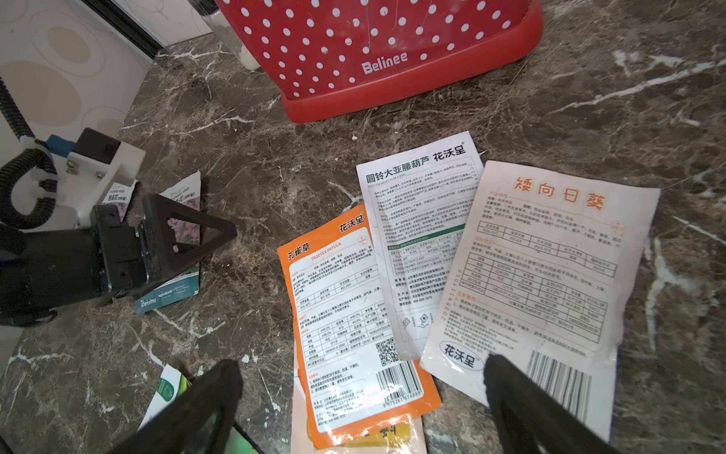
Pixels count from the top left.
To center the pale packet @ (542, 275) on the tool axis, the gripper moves 0.129 m right and 0.024 m down.
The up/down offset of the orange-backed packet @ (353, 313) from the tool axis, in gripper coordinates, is 0.076 m down.
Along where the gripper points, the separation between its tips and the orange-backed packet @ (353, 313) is 0.104 m.
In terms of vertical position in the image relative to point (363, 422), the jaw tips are further up.
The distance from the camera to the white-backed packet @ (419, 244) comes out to 0.225 m.
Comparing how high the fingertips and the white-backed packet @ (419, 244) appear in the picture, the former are lower.
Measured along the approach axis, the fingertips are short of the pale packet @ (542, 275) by 0.087 m.
